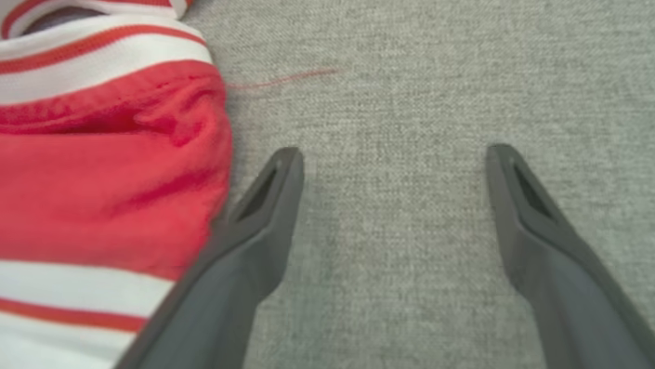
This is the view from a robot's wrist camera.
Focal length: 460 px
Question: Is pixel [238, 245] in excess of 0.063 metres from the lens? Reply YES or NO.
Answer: YES.

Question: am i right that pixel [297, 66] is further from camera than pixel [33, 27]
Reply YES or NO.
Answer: NO.

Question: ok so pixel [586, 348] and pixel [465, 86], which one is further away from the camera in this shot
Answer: Pixel [465, 86].

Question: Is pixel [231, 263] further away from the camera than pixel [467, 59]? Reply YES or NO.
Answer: NO.

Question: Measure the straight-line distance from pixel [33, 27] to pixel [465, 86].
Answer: Roughly 0.141 metres.

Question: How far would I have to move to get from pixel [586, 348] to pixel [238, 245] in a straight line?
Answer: Roughly 0.055 metres.

